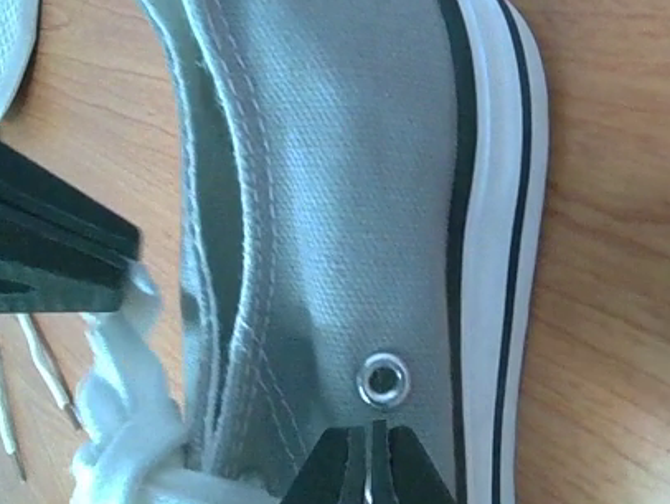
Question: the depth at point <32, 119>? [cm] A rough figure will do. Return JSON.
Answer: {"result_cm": 36}

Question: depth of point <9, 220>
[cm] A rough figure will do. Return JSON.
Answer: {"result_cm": 11}

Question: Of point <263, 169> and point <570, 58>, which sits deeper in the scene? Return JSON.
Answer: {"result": "point <570, 58>"}

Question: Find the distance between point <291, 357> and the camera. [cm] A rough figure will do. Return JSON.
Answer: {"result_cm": 10}

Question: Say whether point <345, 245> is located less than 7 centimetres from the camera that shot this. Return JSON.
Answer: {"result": false}

